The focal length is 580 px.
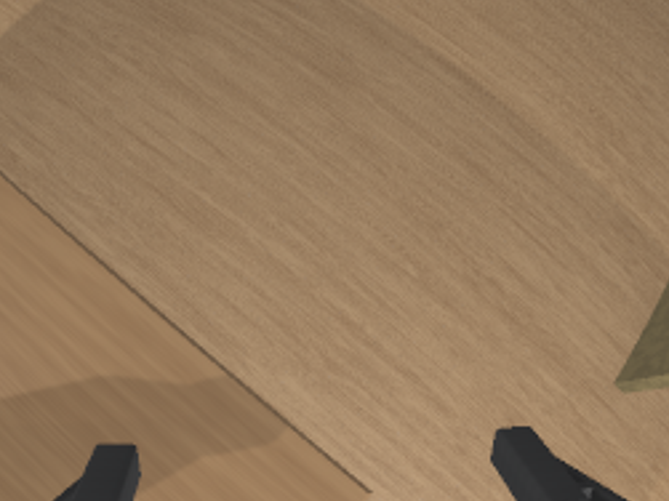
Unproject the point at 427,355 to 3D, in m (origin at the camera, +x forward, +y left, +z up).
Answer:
(1.178, -0.194, -0.211)

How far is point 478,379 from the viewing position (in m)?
1.179

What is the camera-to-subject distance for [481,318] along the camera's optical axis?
1219 mm

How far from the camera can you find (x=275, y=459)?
23.9 centimetres

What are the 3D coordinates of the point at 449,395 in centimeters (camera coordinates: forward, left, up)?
(116.0, -24.0, -29.1)

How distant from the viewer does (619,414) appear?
3.953ft

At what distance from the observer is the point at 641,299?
129.7 cm

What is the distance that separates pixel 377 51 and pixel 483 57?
0.281 m

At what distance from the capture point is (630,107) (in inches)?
57.79

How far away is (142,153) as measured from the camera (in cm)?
122.6

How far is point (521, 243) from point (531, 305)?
0.140 m

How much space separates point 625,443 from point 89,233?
1.283 metres

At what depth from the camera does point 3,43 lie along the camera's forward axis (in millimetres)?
1275

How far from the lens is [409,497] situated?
1.087 m

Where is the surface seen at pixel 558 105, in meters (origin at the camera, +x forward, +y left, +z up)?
(1.423, -0.584, 0.385)
